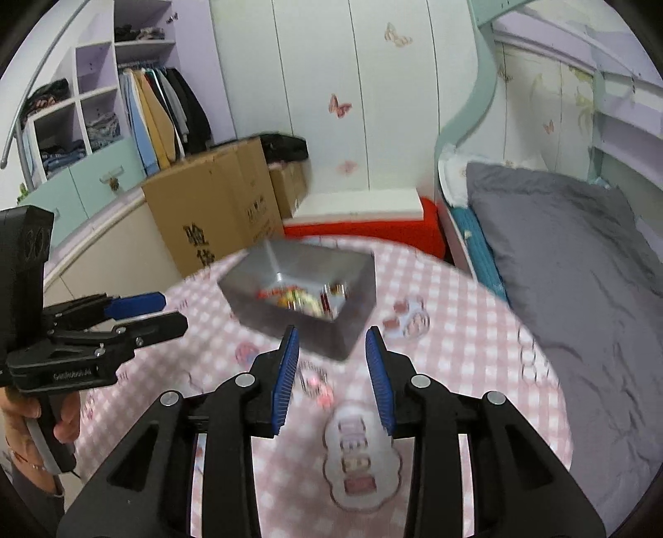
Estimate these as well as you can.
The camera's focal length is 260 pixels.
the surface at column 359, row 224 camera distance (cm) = 115
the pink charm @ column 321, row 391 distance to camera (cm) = 21
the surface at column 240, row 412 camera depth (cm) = 6
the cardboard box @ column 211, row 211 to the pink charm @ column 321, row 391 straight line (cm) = 79
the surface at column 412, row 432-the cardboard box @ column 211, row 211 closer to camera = surface at column 412, row 432
